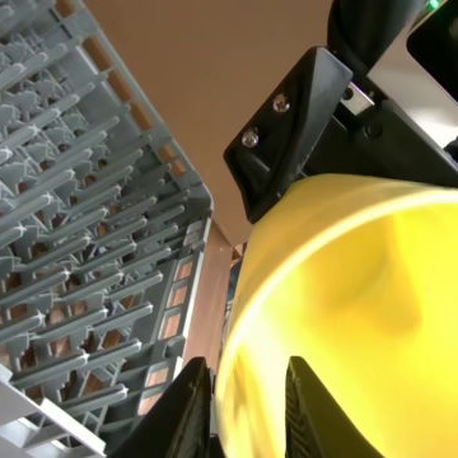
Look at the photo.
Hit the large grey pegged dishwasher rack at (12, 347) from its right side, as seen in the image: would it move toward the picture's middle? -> no
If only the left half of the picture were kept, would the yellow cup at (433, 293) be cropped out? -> yes
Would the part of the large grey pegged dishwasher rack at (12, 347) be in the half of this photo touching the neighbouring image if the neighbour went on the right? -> no
